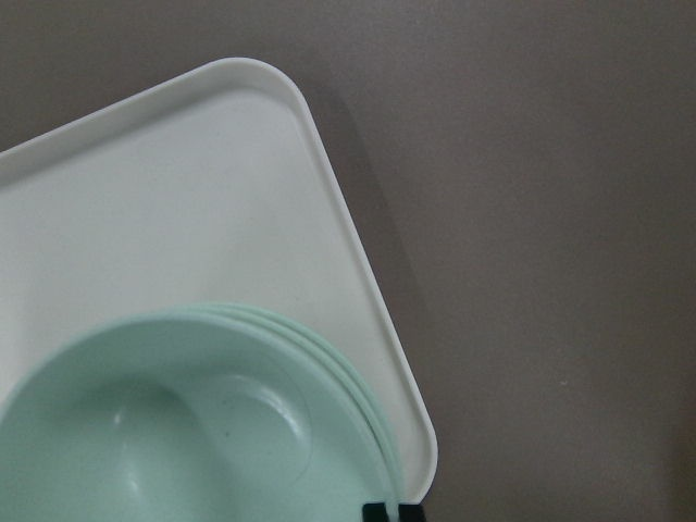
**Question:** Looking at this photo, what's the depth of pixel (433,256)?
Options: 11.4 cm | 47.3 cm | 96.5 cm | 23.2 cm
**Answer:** 23.2 cm

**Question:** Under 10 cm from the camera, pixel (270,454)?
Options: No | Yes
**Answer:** No

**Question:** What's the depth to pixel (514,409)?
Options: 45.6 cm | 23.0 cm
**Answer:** 23.0 cm

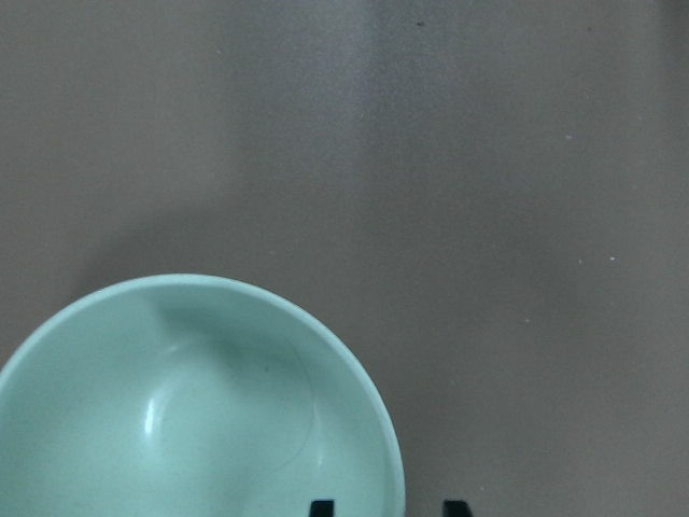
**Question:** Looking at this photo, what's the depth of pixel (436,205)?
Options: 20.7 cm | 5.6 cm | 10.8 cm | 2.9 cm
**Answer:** 20.7 cm

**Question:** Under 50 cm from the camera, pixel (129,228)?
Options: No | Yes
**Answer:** Yes

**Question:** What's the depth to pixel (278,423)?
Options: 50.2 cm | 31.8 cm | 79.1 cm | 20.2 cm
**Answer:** 20.2 cm

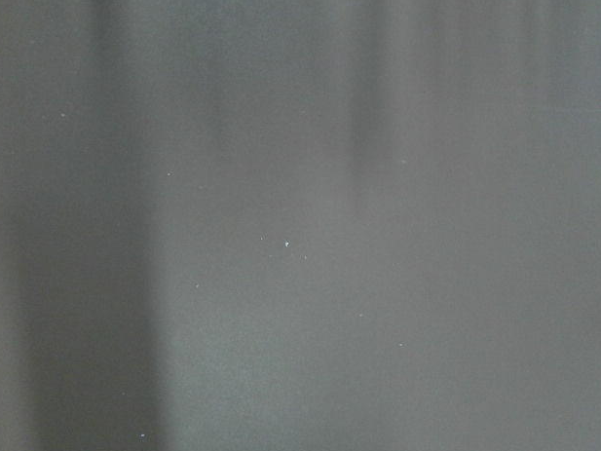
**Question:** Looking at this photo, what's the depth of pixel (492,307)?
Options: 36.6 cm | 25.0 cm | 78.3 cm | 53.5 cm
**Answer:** 36.6 cm

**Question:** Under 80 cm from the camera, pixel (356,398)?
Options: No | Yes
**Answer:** Yes

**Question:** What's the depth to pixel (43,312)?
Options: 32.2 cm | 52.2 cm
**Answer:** 32.2 cm

